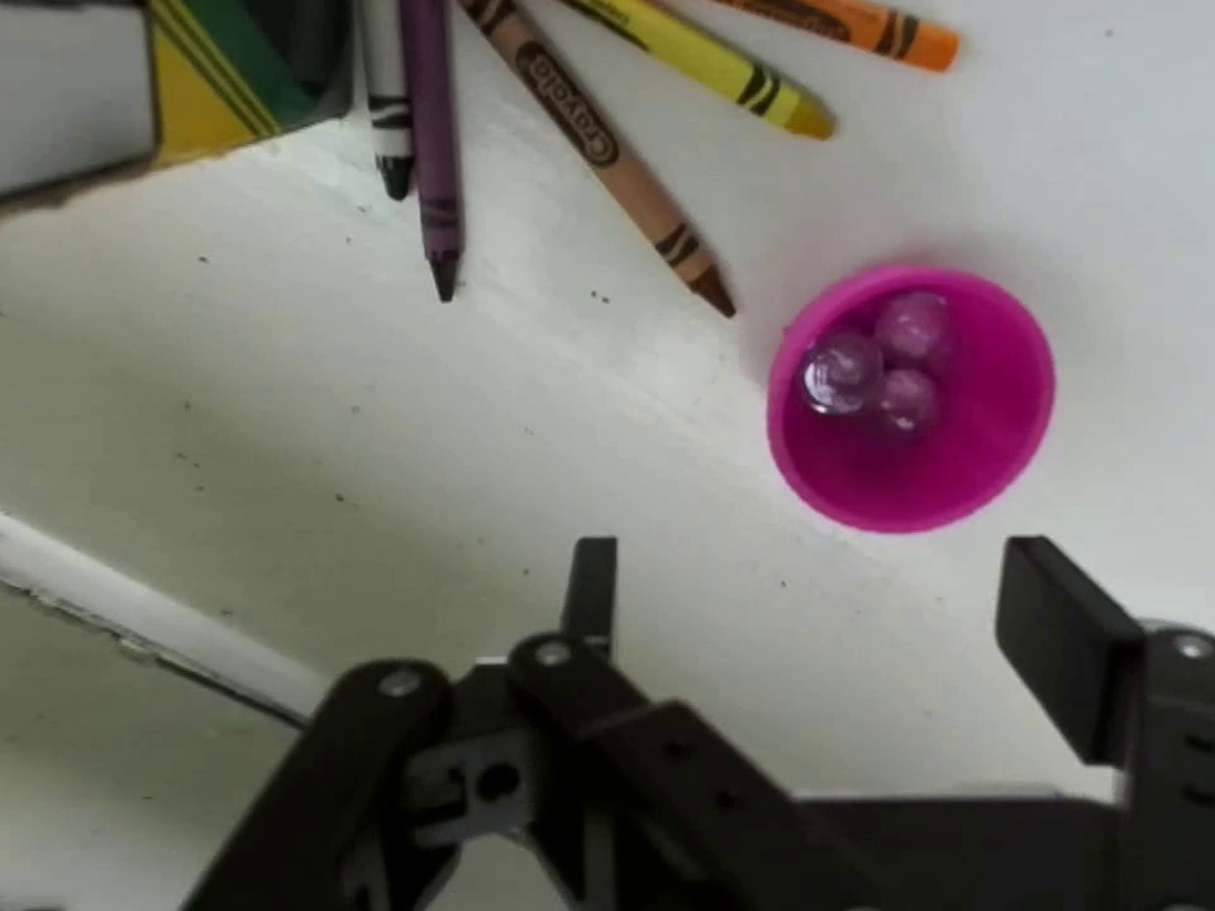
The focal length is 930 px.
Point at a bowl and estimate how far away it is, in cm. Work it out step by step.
Pixel: (986, 425)
Edges: (902, 533), (919, 267)
Apparent size = √((919 - 902)² + (533 - 267)²) = 267 px
Actual size ≈ 5.6 cm
Depth = focal length · actual size / apparent size = 930 · 5.6 / 267 = 19.5 cm
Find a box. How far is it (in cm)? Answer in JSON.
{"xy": [209, 75], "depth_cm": 13.4}
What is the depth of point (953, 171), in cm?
20.3
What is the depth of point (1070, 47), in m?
0.192
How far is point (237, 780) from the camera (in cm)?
28.5
